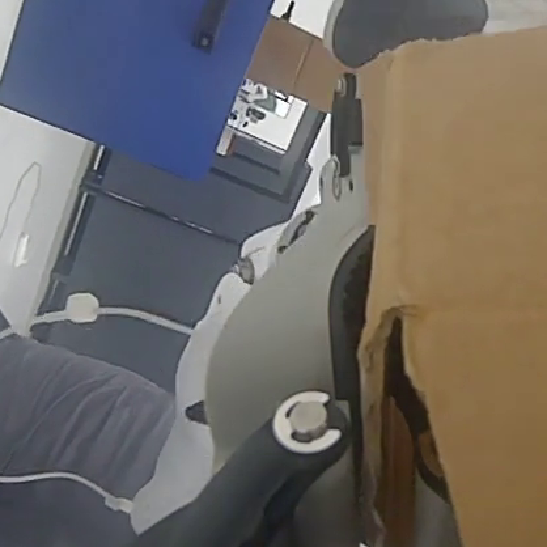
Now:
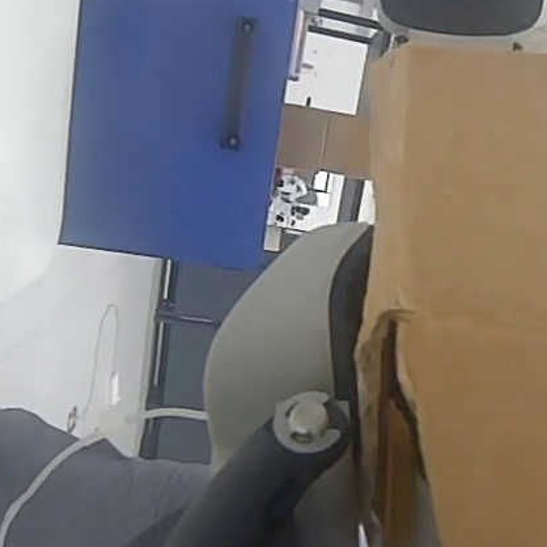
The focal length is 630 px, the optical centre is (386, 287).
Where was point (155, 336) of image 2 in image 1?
[76, 206]
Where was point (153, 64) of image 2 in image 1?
out of view
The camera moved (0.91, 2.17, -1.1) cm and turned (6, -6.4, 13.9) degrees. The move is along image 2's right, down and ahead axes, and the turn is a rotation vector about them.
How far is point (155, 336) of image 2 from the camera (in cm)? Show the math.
Match in image 1: (76, 206)
Lens distortion: small
With the camera's turn undone = (76, 206) rotated by (-6, 6.4, -13.9) degrees = (157, 339)
Disparity in y = 339 - 336 = 3 px, too small to triangulate
Depth ≈ 538.0 cm
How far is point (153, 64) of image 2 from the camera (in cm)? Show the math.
Match in image 1: out of view, so can't triangulate
Depth ≈ 64.4 cm
